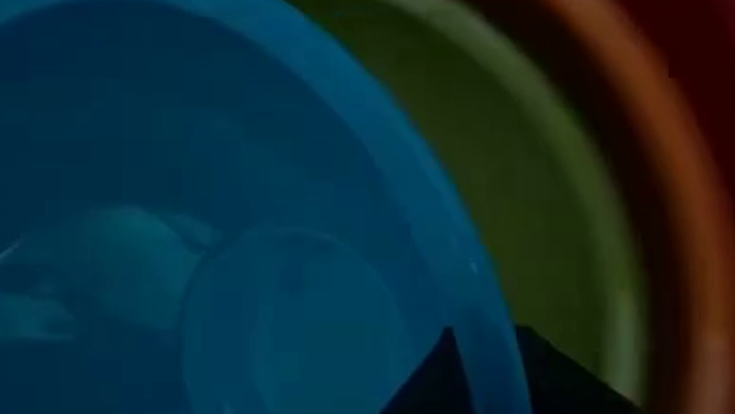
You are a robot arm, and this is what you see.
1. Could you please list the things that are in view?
Blue, green and orange bowl-like items, and dark pointed shapes
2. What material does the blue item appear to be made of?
Smooth, shiny plastic
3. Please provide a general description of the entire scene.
The photo is a dim close-up of brightly coloured, rounded items that appear to be nested bowls. A blue one is nearest, with green and orange rims curving behind it and a dark red area in the upper right corner. Dark, pointed shapes, which may be the gripper's tips, are visible at the bottom edge.
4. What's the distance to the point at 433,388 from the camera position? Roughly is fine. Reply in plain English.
It's roughly 8 cm from the lens.
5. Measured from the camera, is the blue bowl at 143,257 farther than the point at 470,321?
yes
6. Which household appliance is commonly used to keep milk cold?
A refrigerator
